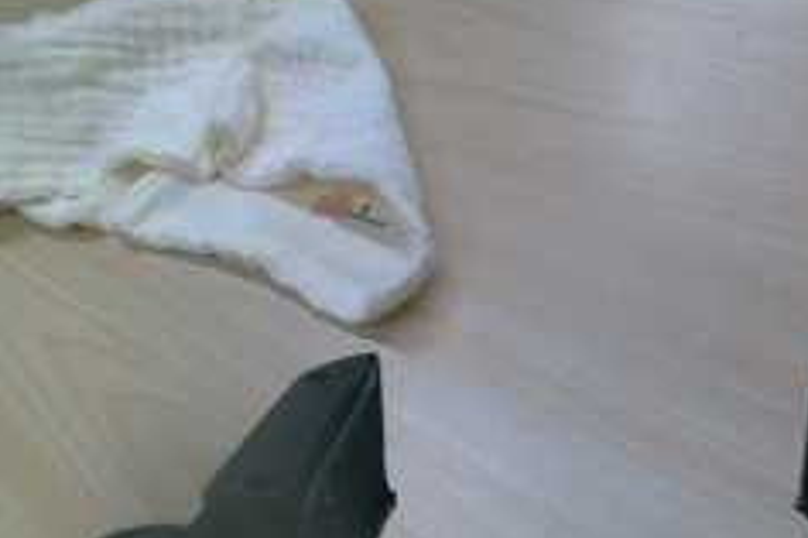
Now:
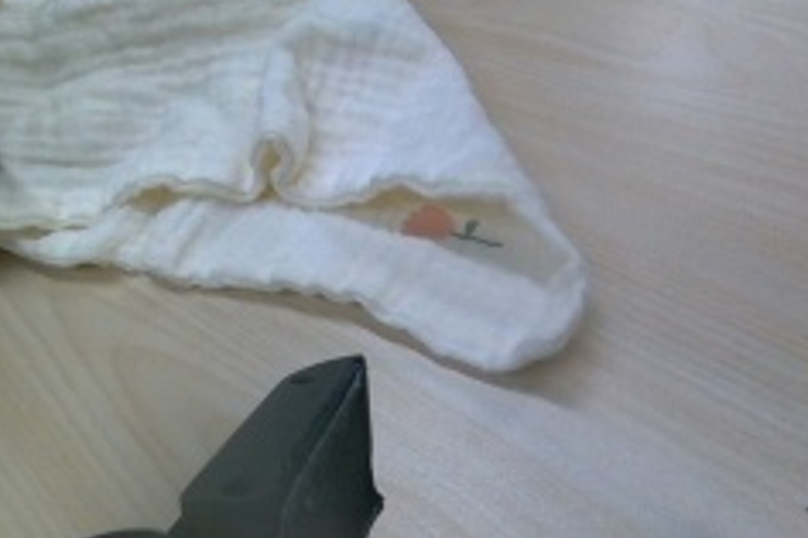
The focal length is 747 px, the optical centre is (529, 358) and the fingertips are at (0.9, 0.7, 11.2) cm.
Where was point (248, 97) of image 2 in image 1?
[212, 92]
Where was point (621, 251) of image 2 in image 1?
[587, 285]
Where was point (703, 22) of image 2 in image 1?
[661, 67]
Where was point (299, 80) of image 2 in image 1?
[256, 84]
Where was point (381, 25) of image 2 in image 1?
[324, 39]
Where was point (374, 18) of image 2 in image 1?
[320, 34]
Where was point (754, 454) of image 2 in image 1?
[712, 469]
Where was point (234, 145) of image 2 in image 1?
[196, 130]
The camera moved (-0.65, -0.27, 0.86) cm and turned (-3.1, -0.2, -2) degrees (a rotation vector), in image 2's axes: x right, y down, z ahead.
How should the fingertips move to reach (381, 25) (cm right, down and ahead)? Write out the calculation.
Match in image 1: (324, 39)
Lens distortion: too large to triangulate
Depth by eye ~ 24.0 cm
Right of the camera = (x - centre x) * depth / focal length = (381 - 529) * 24.0 / 747 = -4.8 cm
Down from the camera = (y - centre y) * depth / focal length = (25 - 358) * 24.0 / 747 = -10.7 cm
Offset = (right, down, depth) - fingertips = (-4.8, -10.7, 24.0) - (0.9, 0.7, 11.2) = (-5.7, -11.4, 12.8) cm
Is that point where the fingertips would close? no
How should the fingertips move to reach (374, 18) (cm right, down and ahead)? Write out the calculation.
Match in image 1: (320, 34)
Lens distortion: too large to triangulate
Depth by eye ~ 24.1 cm
Right of the camera = (x - centre x) * depth / focal length = (374 - 529) * 24.1 / 747 = -5.0 cm
Down from the camera = (y - centre y) * depth / focal length = (18 - 358) * 24.1 / 747 = -11.0 cm
Offset = (right, down, depth) - fingertips = (-5.0, -11.0, 24.1) - (0.9, 0.7, 11.2) = (-5.9, -11.7, 12.9) cm
Is that point where the fingertips would close? no
